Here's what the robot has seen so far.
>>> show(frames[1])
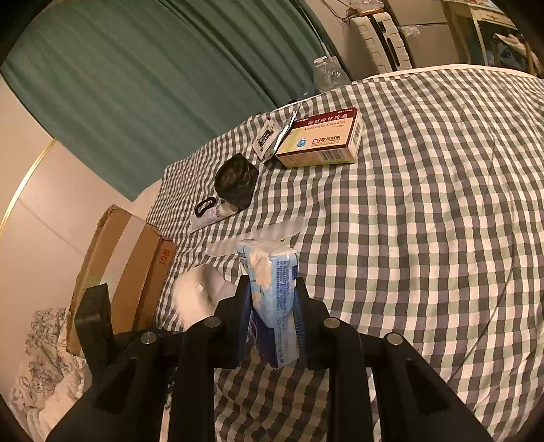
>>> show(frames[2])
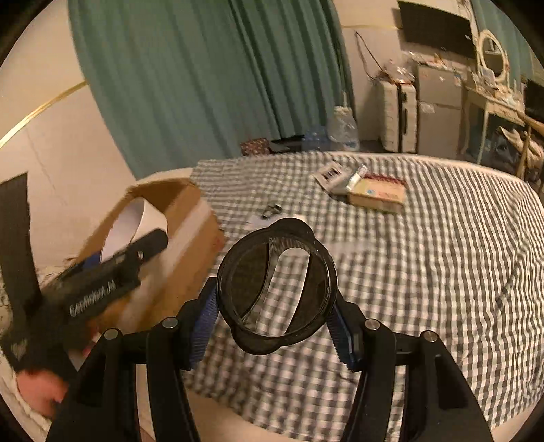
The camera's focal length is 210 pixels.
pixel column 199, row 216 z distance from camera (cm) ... 33
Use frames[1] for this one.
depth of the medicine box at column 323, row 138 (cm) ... 23
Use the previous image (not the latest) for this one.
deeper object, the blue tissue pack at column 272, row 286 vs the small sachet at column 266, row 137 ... small sachet
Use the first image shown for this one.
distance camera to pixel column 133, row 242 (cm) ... 30
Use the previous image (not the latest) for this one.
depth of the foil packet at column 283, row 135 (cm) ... 28
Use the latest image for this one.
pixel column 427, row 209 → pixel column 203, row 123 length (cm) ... 133
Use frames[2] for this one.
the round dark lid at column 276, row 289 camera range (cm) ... 31
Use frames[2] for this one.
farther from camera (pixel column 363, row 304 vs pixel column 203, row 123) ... pixel column 203, row 123
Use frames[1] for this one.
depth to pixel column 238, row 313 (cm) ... 9
